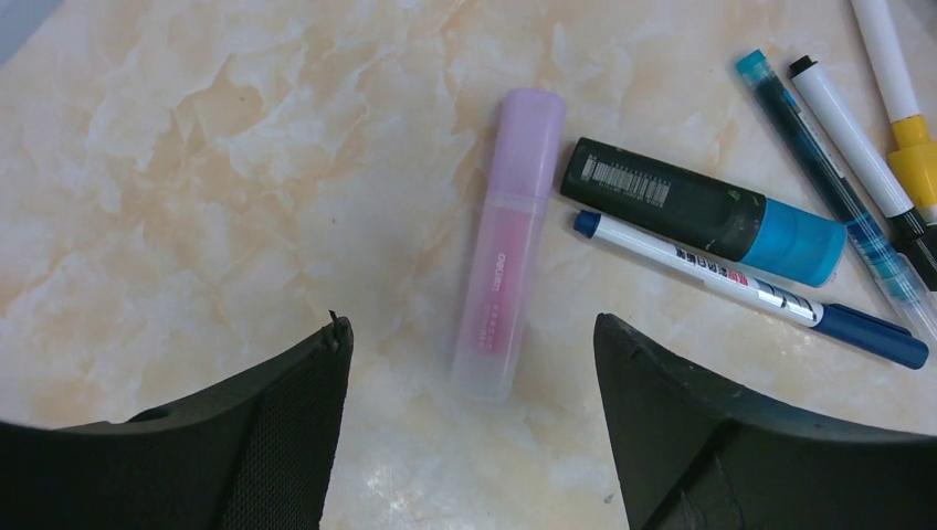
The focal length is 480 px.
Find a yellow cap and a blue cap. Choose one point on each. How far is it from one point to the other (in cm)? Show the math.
Yellow cap: pixel (912, 160), depth ≈ 18.1 cm
Blue cap: pixel (798, 245), depth ≈ 17.4 cm
Gap across the image ≈ 5.8 cm
Depth gap = 18.1 − 17.4 = 0.7 cm
Straight-line distance = √(gap across the image² + depth gap²) = √(5.8² + 0.7²) = 5.8 cm
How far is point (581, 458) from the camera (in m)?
0.191
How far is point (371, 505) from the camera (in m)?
0.192
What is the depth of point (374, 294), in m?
0.193
